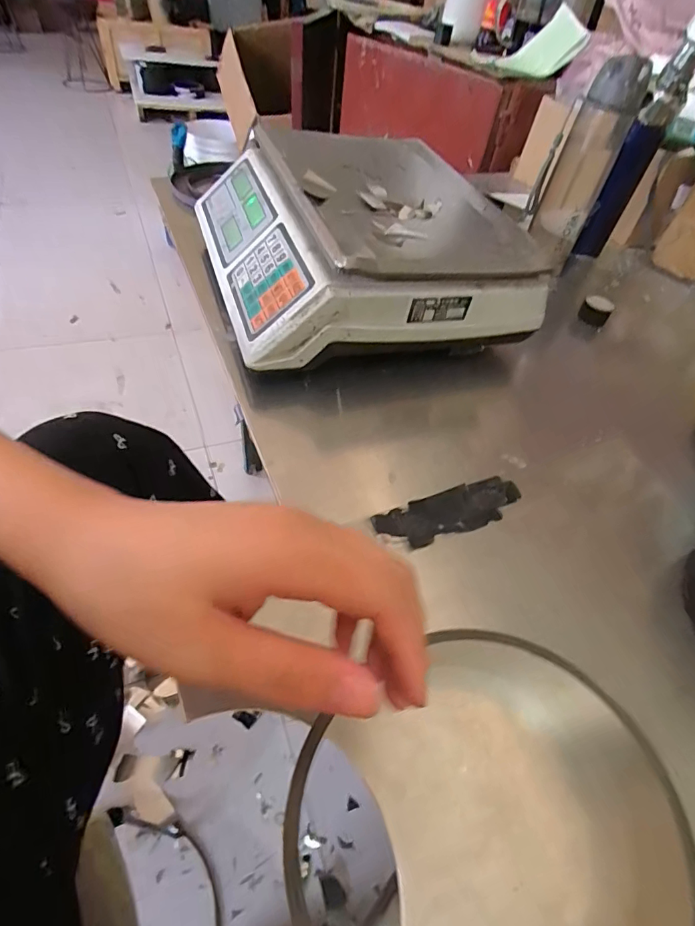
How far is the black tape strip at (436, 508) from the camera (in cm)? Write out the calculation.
Edge pixels: (376, 534), (517, 487)
Real size: about 12.0 cm
Size in pixels = sqrt((517 - 376)^2 + (534 - 487)^2) = 149 px
Focal length: about 460 px
Depth = focal length * real size / size in pixels = 460 * 12.0 / 149 = 37.0 cm
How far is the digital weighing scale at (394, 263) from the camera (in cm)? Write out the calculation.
Edge pixels: (207, 254), (544, 254)
Real size: about 38.4 cm
Size in pixels = 544 - 207 = 337 px
Depth = focal length * real size / size in pixels = 460 * 38.4 / 337 = 52.4 cm
